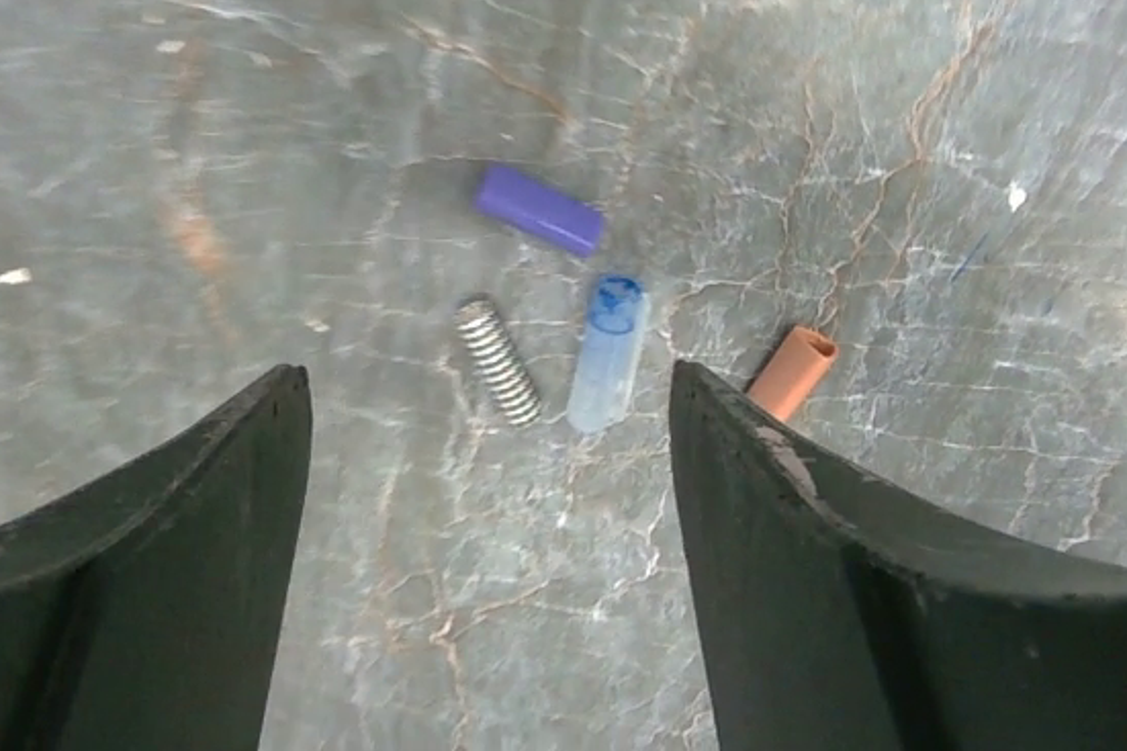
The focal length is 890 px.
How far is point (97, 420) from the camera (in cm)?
26.2
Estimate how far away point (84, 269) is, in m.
0.239
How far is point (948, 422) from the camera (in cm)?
23.1
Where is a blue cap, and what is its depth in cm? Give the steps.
Position in the image: (518, 199)
Opposite edges: (481, 184), (601, 236)
Span in pixels = sqrt((601 - 481)**2 + (236 - 184)**2) = 131 px
Actual span ~ 3.1 cm
Distance = focal length * actual span / span in pixels = 890 * 3.1 / 131 = 21.1 cm
